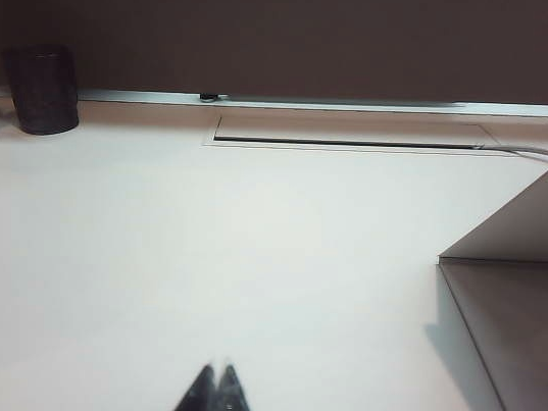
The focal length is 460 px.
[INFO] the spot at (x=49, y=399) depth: 10.2 in
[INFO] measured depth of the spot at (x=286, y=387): 10.7 in
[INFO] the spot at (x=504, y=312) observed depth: 12.9 in
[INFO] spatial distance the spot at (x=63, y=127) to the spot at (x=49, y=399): 16.1 in
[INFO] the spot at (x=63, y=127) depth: 23.0 in
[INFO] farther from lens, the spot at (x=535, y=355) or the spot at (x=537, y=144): the spot at (x=537, y=144)
